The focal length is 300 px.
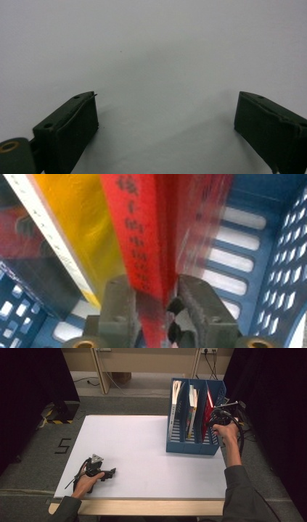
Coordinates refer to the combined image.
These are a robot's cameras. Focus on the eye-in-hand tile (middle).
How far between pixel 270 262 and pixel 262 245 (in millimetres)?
27

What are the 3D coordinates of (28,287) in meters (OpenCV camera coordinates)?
(-0.079, 0.016, 0.181)

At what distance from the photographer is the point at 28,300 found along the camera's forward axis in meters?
0.214

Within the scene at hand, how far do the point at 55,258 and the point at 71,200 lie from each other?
0.061 m

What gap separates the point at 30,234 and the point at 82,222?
0.097 ft

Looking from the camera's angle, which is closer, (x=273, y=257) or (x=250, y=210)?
(x=273, y=257)

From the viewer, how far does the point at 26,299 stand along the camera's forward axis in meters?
0.212

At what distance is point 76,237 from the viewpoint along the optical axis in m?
0.162

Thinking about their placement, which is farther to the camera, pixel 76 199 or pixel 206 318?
pixel 76 199

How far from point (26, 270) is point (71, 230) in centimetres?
4.0

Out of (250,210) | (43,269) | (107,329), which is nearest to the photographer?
(107,329)

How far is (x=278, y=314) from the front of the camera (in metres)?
0.186

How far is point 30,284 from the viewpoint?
0.179 meters

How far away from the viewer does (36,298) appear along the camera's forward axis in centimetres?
19.7

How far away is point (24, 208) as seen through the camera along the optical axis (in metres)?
0.147

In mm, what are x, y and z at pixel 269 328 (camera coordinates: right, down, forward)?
(74, 44, 197)

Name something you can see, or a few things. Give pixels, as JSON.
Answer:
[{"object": "red book", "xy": [139, 217]}]

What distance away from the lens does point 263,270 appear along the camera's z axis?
27.3 cm
